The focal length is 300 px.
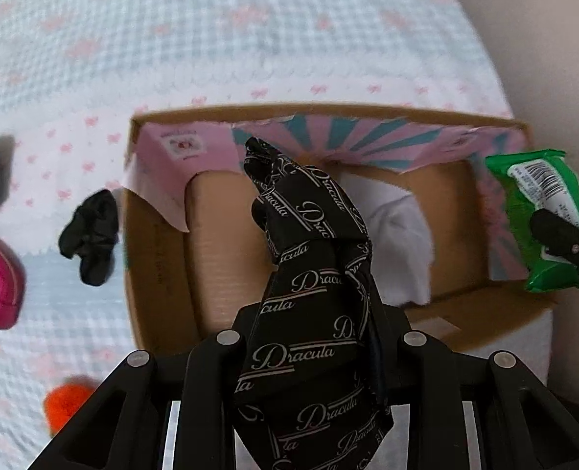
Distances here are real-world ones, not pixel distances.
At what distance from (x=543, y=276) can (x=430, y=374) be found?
145 millimetres

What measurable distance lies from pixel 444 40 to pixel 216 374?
0.43 meters

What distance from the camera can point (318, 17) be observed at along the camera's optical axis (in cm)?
28.0

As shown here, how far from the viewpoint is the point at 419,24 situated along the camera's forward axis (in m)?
0.30

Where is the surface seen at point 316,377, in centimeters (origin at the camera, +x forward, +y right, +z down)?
(7.2, 0.6, 3.7)

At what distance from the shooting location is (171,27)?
10.24 inches

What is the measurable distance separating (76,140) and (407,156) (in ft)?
1.06

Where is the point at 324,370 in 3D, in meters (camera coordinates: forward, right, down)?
(0.073, 0.008, 0.036)

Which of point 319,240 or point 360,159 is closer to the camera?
point 319,240

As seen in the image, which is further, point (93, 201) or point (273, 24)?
point (273, 24)

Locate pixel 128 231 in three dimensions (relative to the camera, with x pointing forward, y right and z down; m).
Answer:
(0.156, -0.092, -0.001)

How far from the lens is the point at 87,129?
24.4 cm

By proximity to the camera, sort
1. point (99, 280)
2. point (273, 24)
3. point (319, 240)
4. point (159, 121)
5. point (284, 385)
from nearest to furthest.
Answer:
point (284, 385)
point (319, 240)
point (159, 121)
point (99, 280)
point (273, 24)

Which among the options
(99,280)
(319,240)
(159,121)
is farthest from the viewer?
(99,280)

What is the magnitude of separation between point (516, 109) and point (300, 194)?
1.849 ft

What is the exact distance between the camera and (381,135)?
0.666ft

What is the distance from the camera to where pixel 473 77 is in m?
0.30

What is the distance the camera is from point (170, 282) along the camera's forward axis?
20.1 centimetres

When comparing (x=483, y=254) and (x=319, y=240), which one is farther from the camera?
(x=483, y=254)

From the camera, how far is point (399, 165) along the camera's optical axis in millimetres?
253

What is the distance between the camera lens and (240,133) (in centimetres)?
18.9

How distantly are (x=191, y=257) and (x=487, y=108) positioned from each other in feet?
1.24

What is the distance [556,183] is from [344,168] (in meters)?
0.17
